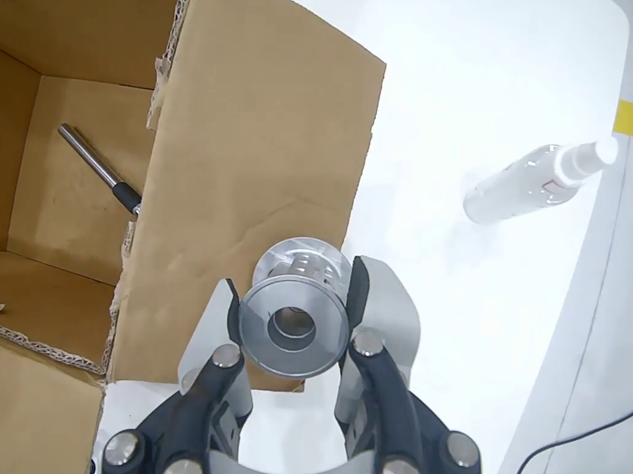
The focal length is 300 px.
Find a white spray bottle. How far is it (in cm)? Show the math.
Position in the image: (533, 184)
Edge pixels: (528, 153), (555, 206)
Apparent span = √((555 − 528)² + (206 − 153)²) = 59 px
True span ≈ 3.7 cm
Distance from the camera = focal length × true span ÷ apparent span = 300 × 3.7 ÷ 59 = 18.8 cm
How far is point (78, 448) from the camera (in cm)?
16.2
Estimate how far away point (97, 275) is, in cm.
33.1
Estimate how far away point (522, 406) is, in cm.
27.5
